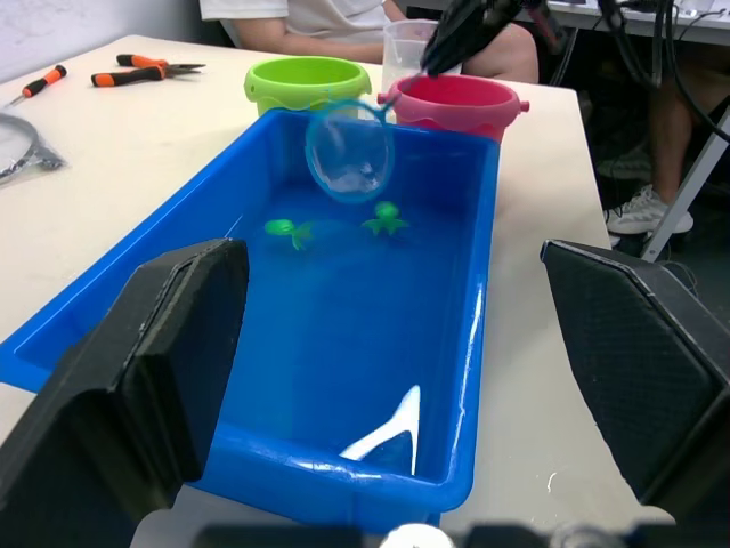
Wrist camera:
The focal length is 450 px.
Q: Report the depth value at the surface at (383,175). In centimetres, please. Just the number.
A: 33.7
Q: Looking at this photo, what's the depth of the surface at (648,453), in centimetres? Just the number.
A: 6.5
Q: Which sits further from the lens, the surface at (363,266) or the surface at (546,488)?
A: surface at (363,266)
Q: At what distance from the camera does the surface at (706,162) appear, in centimetres? Just the number.
A: 121.6
Q: does the surface at (514,236) exceed 20 cm in distance from the camera
Answer yes or no.
A: yes
Q: Please report the distance between the lens and the surface at (518,241). In centimetres, please. Just the number.
A: 37.0
